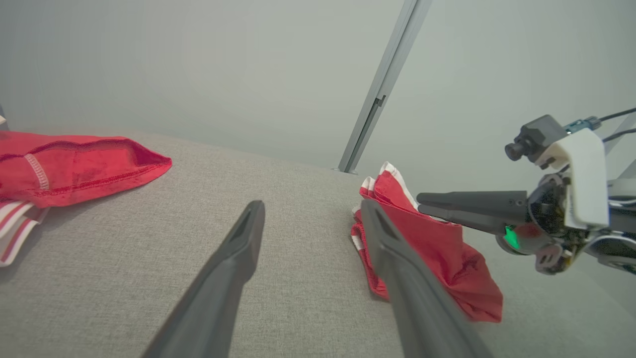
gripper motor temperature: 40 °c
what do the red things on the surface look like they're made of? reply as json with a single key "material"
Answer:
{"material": "fabric"}
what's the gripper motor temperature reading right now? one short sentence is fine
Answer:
the gripper motor is at 40 °c.
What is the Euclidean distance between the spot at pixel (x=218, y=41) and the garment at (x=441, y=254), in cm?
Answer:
about 63.6 cm
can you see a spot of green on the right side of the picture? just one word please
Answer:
yes
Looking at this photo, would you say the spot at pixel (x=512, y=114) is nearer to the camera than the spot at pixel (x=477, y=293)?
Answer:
no
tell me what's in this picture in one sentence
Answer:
two dark gripper fingers reach over a grey surface with red and white fabric items on the left and right, while another robot gripper comes in from the right against a pale wall.
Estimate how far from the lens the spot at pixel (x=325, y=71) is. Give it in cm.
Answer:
about 66.2 cm
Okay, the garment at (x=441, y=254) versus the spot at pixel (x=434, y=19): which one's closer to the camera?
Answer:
the garment at (x=441, y=254)
